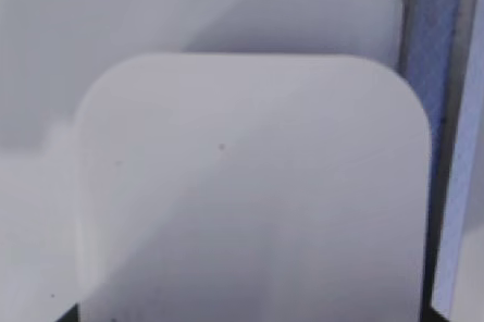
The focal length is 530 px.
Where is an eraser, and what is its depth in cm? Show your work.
Position in the image: (256, 263)
Endpoints: (79, 272), (422, 272)
Size in the image = 422 − 79 = 343 px
Real size ≈ 6.2 cm
Distance from the camera = focal length × real size ÷ size in the image = 530 × 6.2 ÷ 343 = 9.6 cm
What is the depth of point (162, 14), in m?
0.114
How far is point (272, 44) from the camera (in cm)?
11.7
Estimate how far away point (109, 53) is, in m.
0.117
